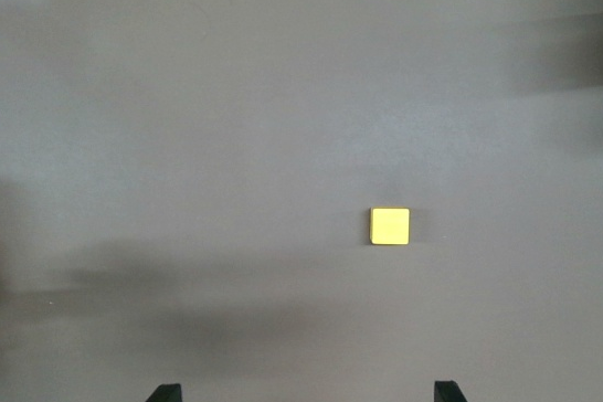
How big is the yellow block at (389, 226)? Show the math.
Physical size ≈ 5.3 cm
Edges: (371, 226), (409, 226)
Size in pixels = 409 - 371 = 38 px
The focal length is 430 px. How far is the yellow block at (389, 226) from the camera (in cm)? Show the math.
Distance = focal length · physical size / size in pixels = 430 · 5.3 / 38 = 60.0 cm
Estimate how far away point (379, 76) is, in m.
0.619
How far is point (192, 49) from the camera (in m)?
0.619
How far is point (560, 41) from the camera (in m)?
0.610
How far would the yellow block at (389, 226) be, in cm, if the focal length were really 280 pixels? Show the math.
Distance = focal length · physical size / size in pixels = 280 · 5.3 / 38 = 39.1 cm
